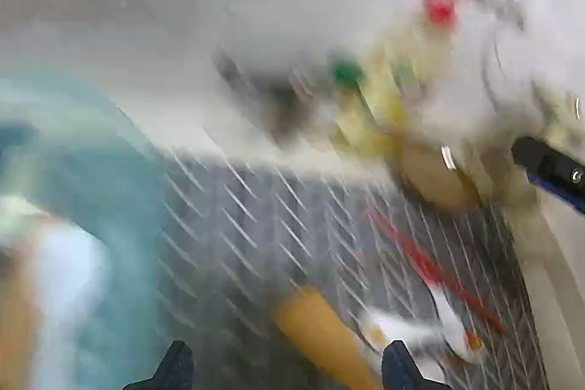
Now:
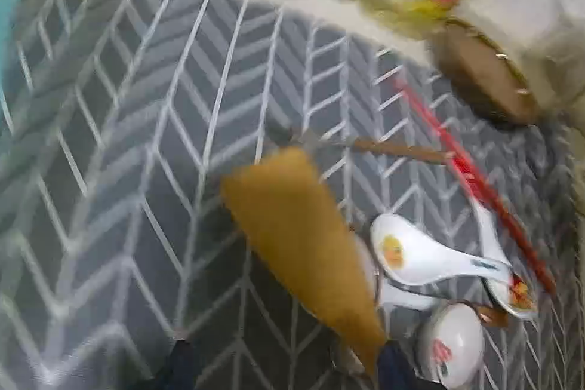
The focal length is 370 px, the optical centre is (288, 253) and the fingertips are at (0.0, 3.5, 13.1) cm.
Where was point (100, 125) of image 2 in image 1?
[180, 278]
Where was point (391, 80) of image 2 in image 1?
[360, 207]
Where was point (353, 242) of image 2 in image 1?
[348, 334]
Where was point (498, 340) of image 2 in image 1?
[463, 377]
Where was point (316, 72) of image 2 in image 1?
[306, 214]
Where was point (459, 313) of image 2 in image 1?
[428, 365]
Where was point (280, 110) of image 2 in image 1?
[288, 250]
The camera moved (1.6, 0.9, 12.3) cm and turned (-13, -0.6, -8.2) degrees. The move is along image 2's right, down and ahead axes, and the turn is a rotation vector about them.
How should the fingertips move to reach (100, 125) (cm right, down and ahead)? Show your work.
Match in image 1: (180, 278)
Lens distortion: too large to triangulate
Estimated depth ≈ 16.4 cm
Right of the camera ≈ -9.6 cm
Down from the camera ≈ -6.6 cm
Offset = (right, down, depth) − fingertips = (-9.6, -6.6, 16.4) − (0.0, 3.5, 13.1) = (-9.6, -10.1, 3.3) cm
If I closed now, would that point be between the fingertips? no
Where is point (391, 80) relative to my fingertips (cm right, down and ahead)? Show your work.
Match in image 1: (360, 207)
Lens distortion: too large to triangulate
Estimated depth ≈ 26.5 cm
Right of the camera ≈ 8.3 cm
Down from the camera ≈ -13.9 cm
Offset = (right, down, depth) − fingertips = (8.3, -13.9, 26.5) − (0.0, 3.5, 13.1) = (8.3, -17.4, 13.4) cm
If I closed now, would that point be between the fingertips? no
